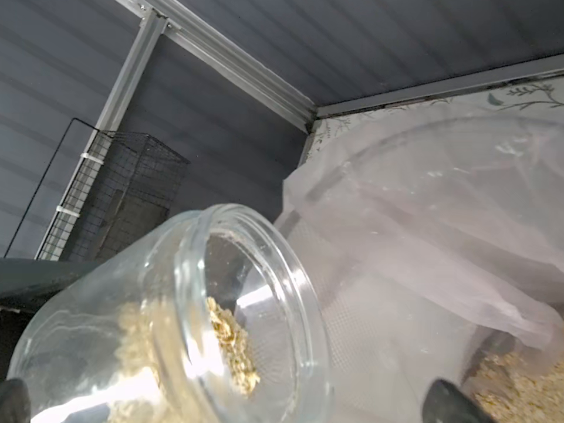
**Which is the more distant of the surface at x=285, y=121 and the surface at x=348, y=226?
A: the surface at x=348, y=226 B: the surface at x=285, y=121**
B: the surface at x=285, y=121

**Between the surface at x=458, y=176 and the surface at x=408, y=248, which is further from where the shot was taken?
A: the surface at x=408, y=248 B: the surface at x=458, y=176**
A: the surface at x=408, y=248

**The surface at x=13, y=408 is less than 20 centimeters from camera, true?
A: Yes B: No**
A: Yes

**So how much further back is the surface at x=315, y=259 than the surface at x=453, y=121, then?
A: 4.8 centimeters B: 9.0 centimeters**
B: 9.0 centimeters

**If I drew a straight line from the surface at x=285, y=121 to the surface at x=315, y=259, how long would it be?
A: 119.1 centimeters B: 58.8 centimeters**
B: 58.8 centimeters

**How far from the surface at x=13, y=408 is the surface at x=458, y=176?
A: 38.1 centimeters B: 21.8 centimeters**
B: 21.8 centimeters

